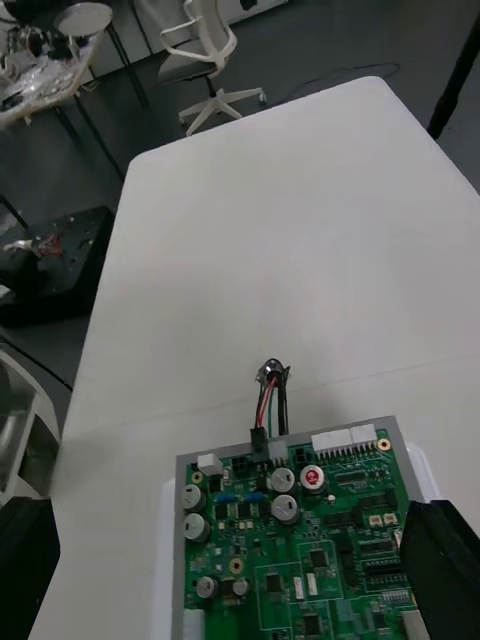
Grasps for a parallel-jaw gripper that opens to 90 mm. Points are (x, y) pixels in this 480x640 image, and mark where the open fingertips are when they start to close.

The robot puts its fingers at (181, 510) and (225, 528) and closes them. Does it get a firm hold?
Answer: No

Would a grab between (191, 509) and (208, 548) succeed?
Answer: No

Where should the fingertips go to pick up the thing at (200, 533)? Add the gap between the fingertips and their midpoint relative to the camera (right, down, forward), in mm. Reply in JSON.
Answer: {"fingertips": [[177, 532], [222, 527]], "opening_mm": 38, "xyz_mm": [-27, 164, 306]}

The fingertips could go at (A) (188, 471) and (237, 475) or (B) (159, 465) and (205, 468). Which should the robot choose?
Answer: A

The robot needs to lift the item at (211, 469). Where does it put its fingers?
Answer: [[192, 489], [232, 445]]

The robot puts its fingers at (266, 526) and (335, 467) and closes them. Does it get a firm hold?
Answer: Yes

